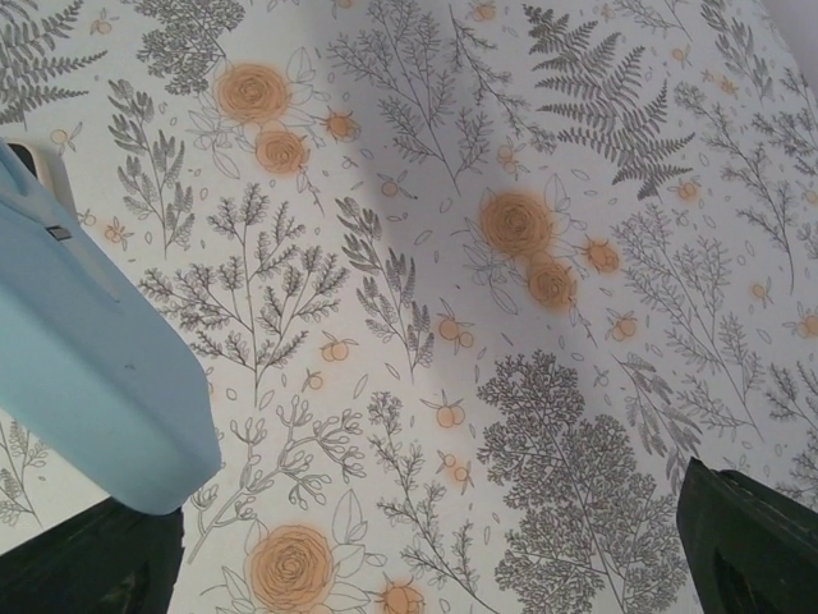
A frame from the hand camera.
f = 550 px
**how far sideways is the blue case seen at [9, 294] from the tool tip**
Left: 54 mm

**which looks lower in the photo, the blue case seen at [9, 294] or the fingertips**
The fingertips

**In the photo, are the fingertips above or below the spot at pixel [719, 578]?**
Above

